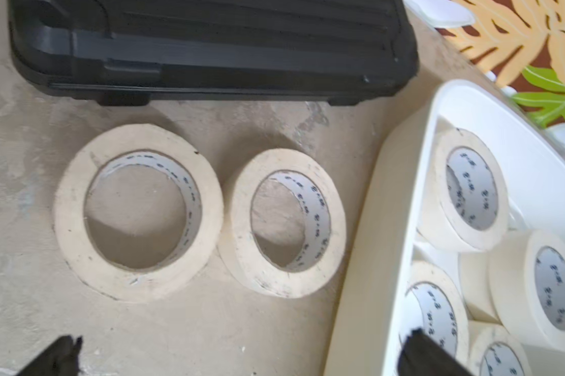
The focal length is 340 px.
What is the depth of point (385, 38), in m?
0.335
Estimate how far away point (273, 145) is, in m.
0.340
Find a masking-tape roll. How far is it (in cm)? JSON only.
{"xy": [140, 143], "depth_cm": 24.8}
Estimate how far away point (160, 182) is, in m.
0.282
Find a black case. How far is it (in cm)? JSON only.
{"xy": [157, 8], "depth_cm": 23.4}
